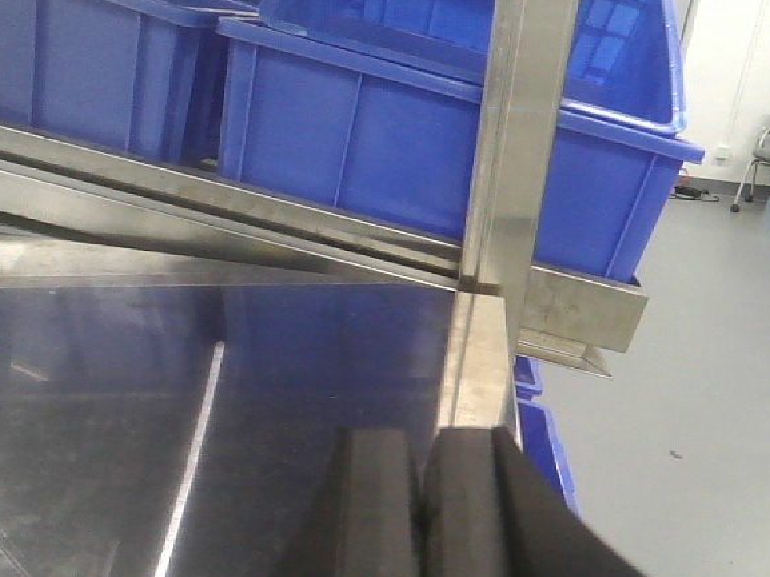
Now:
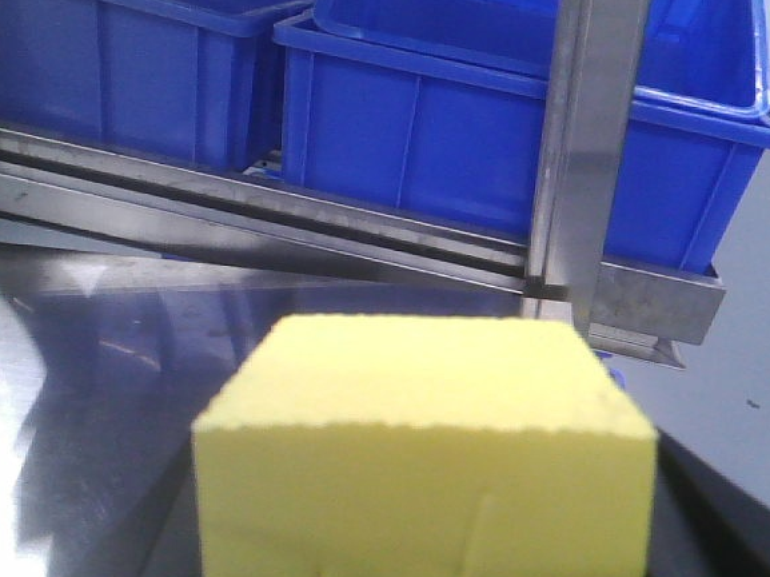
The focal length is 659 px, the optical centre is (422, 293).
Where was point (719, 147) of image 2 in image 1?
[641, 159]
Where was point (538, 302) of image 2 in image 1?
[472, 297]
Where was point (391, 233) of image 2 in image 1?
[328, 231]
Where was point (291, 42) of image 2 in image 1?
[235, 34]
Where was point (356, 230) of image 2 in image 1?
[292, 226]
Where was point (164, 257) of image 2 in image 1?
[87, 243]
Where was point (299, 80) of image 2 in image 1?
[241, 74]
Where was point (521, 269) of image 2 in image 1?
[455, 270]
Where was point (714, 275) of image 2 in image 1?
[637, 285]
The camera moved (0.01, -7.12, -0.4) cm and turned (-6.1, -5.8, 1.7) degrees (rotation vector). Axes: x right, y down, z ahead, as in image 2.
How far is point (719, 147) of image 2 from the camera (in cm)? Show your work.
Same point in image 1: (641, 159)
Lens distortion: small
With the camera's turn undone = (641, 159) rotated by (6.1, 5.8, -1.7) degrees = (720, 69)
Shift in y = 69 − 147 = -78 px
Pixels from centre = 69 − 293 = -224 px
Depth = (focal length × move down − pixels from centre × move ahead) ÷ shift = (659 × (-7.12) − (-224) × (-0.4)) ÷ (-78) = (-4692.08 − 89.6) ÷ (-78) = -4781.68 ÷ (-78) = 61.3 cm
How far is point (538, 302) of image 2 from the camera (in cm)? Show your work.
Same point in image 1: (472, 297)
Lens distortion: small
With the camera's turn undone = (472, 297) rotated by (6.1, 5.8, -1.7) degrees = (539, 224)
Shift in y = 224 − 302 = -78 px
Pixels from centre = 224 − 293 = -69 px
Depth = (focal length × move down − pixels from centre × move ahead) ÷ shift = (659 × (-7.12) − (-69) × (-0.4)) ÷ (-78) = (-4692.08 − 27.6) ÷ (-78) = -4719.68 ÷ (-78) = 60.5 cm
